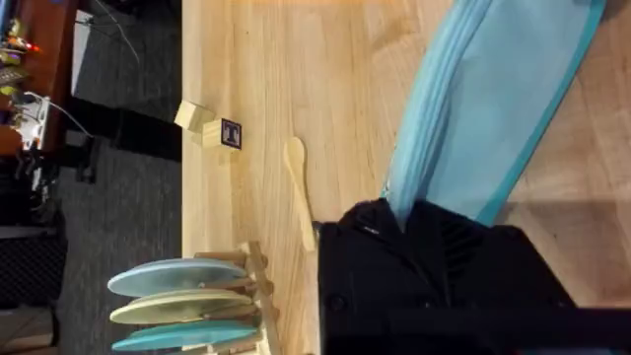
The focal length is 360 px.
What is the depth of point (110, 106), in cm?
243.2
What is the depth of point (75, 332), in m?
2.284
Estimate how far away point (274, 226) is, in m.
0.355
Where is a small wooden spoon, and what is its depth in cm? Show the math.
Position in the image: (294, 154)
Edge pixels: (292, 137), (305, 250)
Size in the image = √((305 - 292)² + (250 - 137)²) = 114 px
True size ≈ 10.9 cm
Depth = focal length · true size / size in the image = 360 · 10.9 / 114 = 34.4 cm
